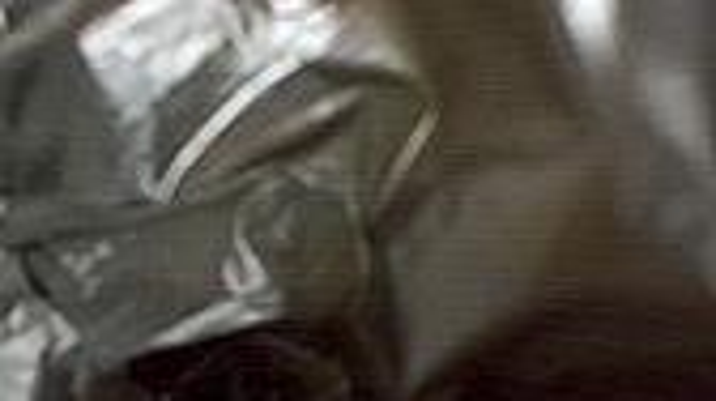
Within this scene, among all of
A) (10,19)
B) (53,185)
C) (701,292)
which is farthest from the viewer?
(10,19)

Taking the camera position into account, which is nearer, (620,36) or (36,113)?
(620,36)

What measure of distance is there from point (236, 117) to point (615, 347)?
142 mm

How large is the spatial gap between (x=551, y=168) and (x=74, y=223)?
0.478 ft

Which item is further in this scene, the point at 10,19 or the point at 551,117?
the point at 10,19

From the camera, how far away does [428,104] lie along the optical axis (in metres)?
0.120

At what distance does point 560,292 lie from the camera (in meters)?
0.110

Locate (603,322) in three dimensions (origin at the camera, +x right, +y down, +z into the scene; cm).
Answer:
(7.0, 3.5, 11.0)

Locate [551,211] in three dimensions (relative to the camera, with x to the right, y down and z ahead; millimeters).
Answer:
(54, 3, 108)

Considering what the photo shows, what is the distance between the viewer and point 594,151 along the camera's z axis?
0.112 metres

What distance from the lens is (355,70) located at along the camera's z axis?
131 millimetres

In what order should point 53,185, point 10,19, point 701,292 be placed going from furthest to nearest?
point 10,19 > point 53,185 > point 701,292

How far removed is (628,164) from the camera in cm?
11.3

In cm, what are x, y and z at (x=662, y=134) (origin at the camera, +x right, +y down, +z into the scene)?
(9.0, -2.0, 11.4)

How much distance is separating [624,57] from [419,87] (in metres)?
0.061

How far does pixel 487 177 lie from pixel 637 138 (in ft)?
0.150

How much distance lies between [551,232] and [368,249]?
53 millimetres

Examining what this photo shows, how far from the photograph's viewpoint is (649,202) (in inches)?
4.29

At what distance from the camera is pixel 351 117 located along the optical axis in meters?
0.129

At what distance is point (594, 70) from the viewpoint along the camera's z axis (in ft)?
0.380

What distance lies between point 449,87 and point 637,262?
0.071 meters

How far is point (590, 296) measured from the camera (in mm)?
109
